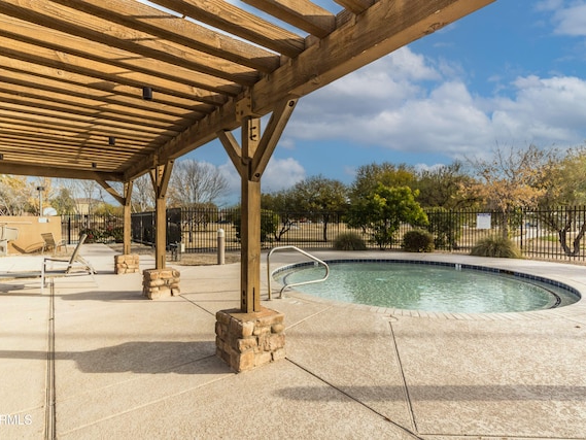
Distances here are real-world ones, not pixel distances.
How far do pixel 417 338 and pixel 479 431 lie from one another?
5.01 ft

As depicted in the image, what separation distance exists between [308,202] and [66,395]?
71.7 ft

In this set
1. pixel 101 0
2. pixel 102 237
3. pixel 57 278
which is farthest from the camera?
pixel 102 237

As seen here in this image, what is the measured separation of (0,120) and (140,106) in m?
1.92

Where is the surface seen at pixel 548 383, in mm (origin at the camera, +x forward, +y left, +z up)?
(2633, -1952, -1253)

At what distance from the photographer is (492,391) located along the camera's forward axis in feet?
8.25

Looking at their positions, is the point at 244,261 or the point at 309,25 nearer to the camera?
the point at 309,25

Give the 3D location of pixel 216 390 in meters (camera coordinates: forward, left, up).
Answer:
(2.55, 0.57, -1.28)

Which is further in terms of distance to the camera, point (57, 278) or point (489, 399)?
point (57, 278)

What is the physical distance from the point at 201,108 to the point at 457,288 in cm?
603

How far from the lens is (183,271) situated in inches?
315

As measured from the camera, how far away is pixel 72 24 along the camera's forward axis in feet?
6.71

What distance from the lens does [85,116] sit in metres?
4.04

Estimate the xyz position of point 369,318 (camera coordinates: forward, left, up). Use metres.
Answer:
(4.25, -0.95, -1.23)

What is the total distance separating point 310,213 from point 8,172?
1088 cm

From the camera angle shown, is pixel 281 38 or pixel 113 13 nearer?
pixel 113 13

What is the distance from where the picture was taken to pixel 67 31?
209cm

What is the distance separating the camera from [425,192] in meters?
23.3

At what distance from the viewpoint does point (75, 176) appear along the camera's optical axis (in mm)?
7755

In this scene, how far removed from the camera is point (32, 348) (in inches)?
130

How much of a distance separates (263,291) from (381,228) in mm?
8505

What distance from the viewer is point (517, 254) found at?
34.5 feet

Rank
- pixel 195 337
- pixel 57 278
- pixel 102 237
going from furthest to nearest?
pixel 102 237, pixel 57 278, pixel 195 337
